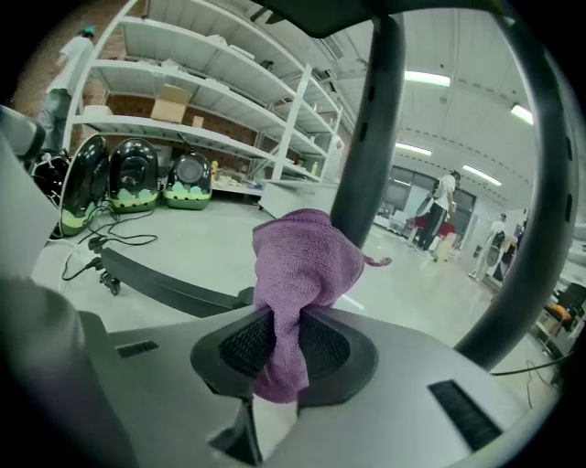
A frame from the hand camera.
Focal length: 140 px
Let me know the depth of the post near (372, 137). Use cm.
10.6
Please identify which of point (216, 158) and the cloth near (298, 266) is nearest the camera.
cloth near (298, 266)
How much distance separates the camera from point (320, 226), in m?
0.104
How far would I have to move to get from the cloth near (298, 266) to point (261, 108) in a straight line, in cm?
164.1
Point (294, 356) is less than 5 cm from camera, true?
no
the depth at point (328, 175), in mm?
2452
